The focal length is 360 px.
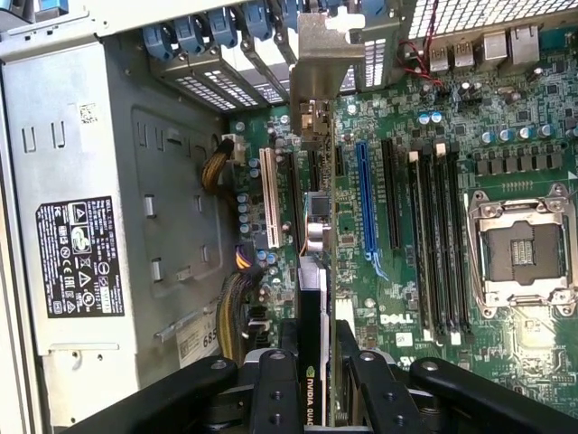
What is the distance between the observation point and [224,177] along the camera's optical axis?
307 mm

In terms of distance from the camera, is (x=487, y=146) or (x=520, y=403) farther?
(x=487, y=146)

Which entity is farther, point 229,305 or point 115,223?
point 229,305

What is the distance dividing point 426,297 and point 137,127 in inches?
9.78

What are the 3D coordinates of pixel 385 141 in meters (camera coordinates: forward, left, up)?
(0.288, -0.077, 0.064)

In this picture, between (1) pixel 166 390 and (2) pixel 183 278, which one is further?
(2) pixel 183 278

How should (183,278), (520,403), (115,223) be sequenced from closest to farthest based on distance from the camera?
(520,403), (115,223), (183,278)

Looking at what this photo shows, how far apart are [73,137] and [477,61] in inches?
10.90

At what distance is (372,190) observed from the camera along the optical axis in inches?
11.72

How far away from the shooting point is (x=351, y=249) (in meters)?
0.30

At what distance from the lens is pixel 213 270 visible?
0.28 m

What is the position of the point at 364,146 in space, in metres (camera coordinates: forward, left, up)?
(0.293, -0.062, 0.061)

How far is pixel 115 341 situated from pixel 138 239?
5.7cm

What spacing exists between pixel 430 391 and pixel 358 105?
24.4cm

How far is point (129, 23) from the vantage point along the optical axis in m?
0.17

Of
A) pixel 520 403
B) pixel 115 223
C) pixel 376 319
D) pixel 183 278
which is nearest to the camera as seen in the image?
pixel 520 403

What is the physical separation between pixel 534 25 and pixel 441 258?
0.18 meters

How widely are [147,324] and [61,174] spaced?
0.310 ft

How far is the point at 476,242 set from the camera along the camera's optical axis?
28.2 cm

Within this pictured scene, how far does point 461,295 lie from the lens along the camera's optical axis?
0.29m

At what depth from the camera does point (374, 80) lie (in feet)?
0.88

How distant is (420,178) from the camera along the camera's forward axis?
0.942 ft

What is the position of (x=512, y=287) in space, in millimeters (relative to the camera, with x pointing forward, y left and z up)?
(277, -175, -52)
